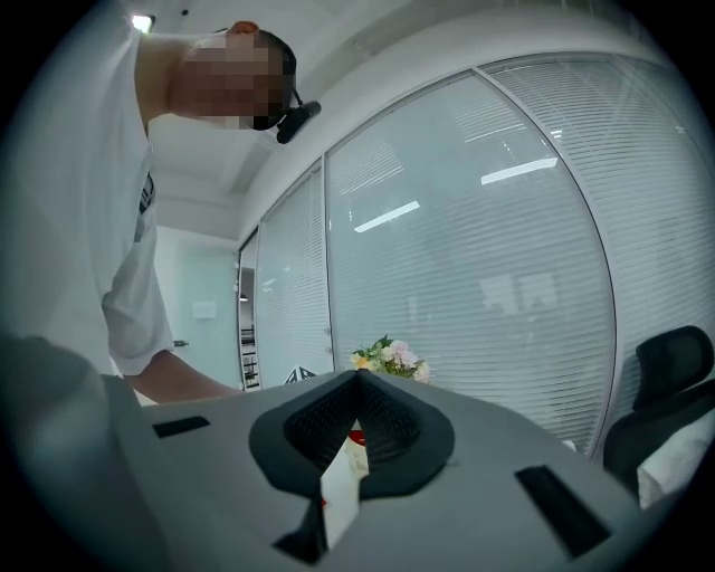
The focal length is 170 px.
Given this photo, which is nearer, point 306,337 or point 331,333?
point 331,333

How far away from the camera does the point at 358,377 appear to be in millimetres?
102

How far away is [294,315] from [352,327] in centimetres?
48.0

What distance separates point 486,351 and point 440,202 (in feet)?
1.714

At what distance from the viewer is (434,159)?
0.558m

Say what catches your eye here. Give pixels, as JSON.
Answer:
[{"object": "bare forearm", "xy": [178, 385]}]

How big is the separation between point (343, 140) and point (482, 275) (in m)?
1.157

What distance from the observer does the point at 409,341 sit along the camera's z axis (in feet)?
1.916

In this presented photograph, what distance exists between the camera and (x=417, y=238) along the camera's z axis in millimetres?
597

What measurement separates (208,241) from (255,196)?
914 mm

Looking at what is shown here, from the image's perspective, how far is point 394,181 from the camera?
0.670m

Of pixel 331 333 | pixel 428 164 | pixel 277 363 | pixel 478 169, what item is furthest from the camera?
pixel 277 363

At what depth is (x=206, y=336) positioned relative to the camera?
1641mm

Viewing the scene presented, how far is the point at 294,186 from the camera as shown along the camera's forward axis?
4.158ft

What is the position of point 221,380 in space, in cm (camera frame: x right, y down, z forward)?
(-176.6, 122.8, 165.2)

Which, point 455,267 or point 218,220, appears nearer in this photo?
point 455,267

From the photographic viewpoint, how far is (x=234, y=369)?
1819 millimetres

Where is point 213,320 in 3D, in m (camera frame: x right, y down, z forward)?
(-1.864, 0.448, 1.763)
